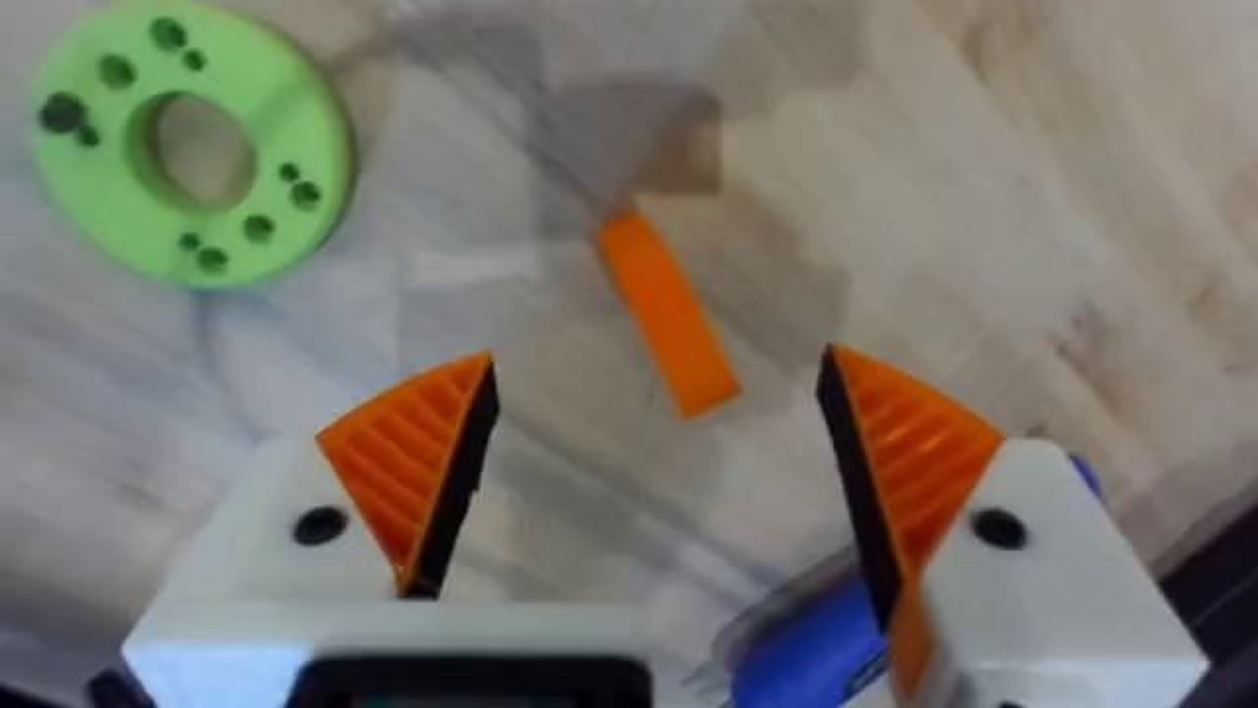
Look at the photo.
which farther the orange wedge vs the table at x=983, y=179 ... the table
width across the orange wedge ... 19 mm
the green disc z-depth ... 236 mm
